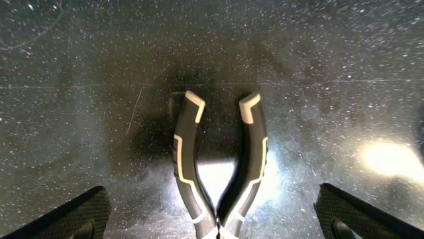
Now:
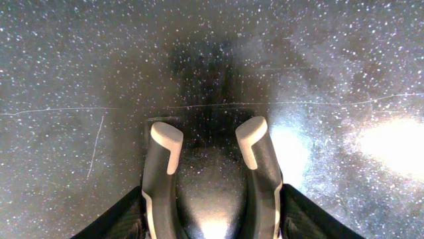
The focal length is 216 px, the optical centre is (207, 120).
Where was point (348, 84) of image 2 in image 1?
[301, 73]
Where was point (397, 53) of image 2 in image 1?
[329, 54]
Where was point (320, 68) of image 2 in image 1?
[284, 62]
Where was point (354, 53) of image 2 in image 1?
[304, 53]
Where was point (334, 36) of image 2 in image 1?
[291, 42]
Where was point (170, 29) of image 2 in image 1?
[189, 34]
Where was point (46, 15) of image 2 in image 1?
[111, 22]
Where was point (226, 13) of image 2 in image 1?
[224, 26]
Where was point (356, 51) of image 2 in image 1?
[305, 52]
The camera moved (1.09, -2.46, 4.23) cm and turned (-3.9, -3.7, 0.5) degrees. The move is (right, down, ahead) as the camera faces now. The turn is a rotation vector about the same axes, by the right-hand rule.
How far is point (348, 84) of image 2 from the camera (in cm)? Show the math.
In image 1: (301, 73)
Lens distortion: small
Without the rotation = (301, 73) rotated by (3.9, 3.7, -0.5) degrees = (319, 55)
Disparity in x = 319 - 348 = -29 px
Pixels from centre = 319 - 207 = 112 px
Depth = (focal length * move right - pixels from centre * move ahead) / disparity = (216 * 1.09 - 112 * 4.23) / (-29) = (235.44 - 473.76) / (-29) = -238.32 / (-29) = 8.2 cm
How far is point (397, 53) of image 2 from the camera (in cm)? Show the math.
In image 1: (329, 54)
Lens distortion: small
Without the rotation = (329, 54) rotated by (3.9, 3.7, -0.5) degrees = (351, 33)
Disparity in x = 351 - 397 = -46 px
Pixels from centre = 351 - 207 = 144 px
Depth = (focal length * move right - pixels from centre * move ahead) / disparity = (216 * 1.09 - 144 * 4.23) / (-46) = (235.44 - 609.12) / (-46) = -373.68 / (-46) = 8.1 cm
